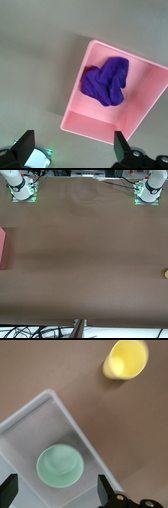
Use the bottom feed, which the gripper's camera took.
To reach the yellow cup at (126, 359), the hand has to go right.
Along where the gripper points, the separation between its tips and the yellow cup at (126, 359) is 18.1 centimetres.
